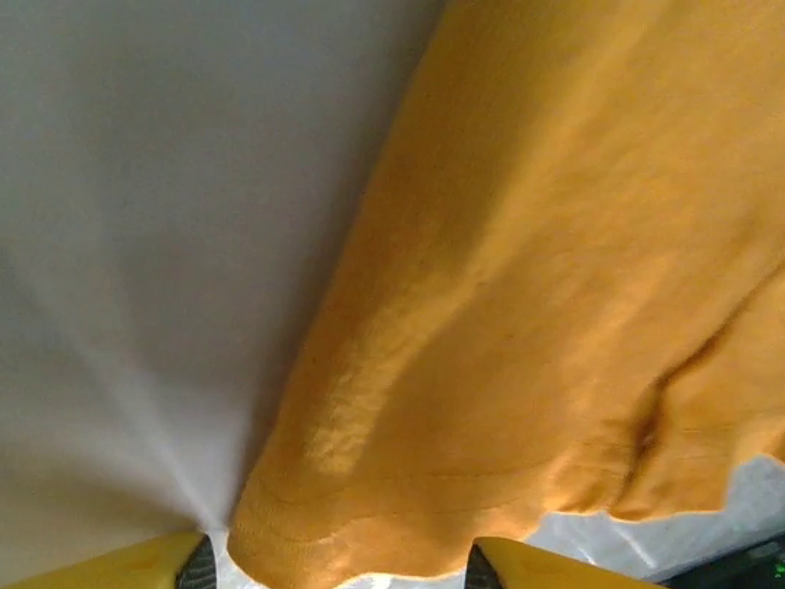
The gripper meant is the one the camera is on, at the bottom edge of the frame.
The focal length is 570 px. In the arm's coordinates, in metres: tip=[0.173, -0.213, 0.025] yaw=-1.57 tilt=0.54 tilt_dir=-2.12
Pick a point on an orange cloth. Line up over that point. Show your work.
Orange cloth: pixel (563, 326)
Where the gripper would land: (325, 537)
Offset right in the picture ≈ 0.043 m
Offset up in the picture ≈ 0.029 m
Picture right, in the arm's axes = (cos(yaw), sin(yaw)) = (cos(-1.57), sin(-1.57)) = (0.001, -1.000)
Picture up, in the arm's axes = (-sin(yaw), cos(yaw)) = (1.000, 0.001)
Move = offset right × picture right + offset up × picture up = 0.043 × (0.001, -1.000) + 0.029 × (1.000, 0.001) = (0.029, -0.043) m
New position = tip + move = (0.173, -0.213) + (0.029, -0.043) = (0.202, -0.256) m
Length of the move = √(0.029² + (-0.043)²) = 0.052 m
Already lined up (within 0.02 m)? 0.052 ≥ 0.02, so no
